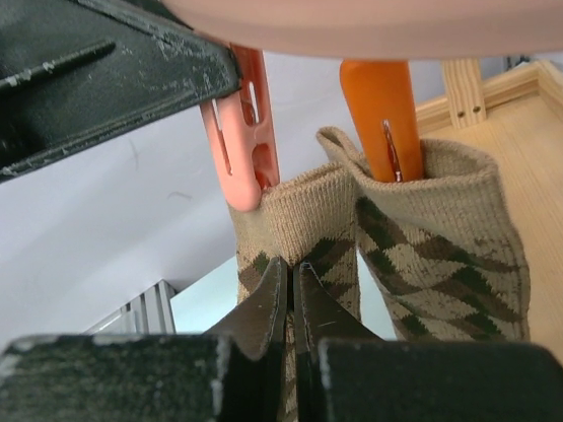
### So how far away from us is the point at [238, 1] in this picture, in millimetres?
96 millimetres

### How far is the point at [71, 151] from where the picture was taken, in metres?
0.137 metres

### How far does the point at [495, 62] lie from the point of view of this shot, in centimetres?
67.2 centimetres

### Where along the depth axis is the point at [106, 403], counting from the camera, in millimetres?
31 millimetres

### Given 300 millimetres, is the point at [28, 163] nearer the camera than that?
yep

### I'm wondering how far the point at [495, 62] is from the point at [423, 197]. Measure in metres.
0.694 metres

